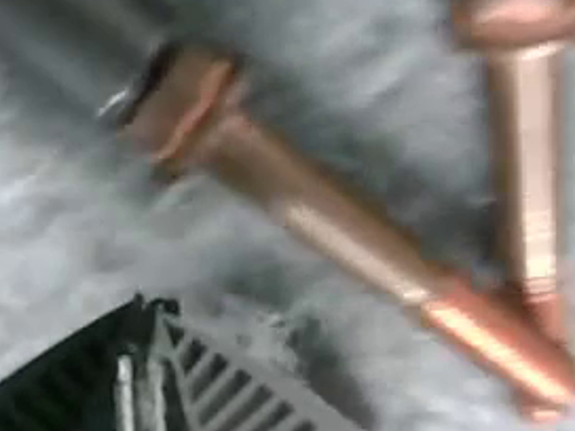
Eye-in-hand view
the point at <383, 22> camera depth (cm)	13
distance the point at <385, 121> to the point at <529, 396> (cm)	5
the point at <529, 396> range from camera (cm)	15
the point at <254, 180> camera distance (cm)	12
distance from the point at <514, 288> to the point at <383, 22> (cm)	4
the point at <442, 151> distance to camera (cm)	14
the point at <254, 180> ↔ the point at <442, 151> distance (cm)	3
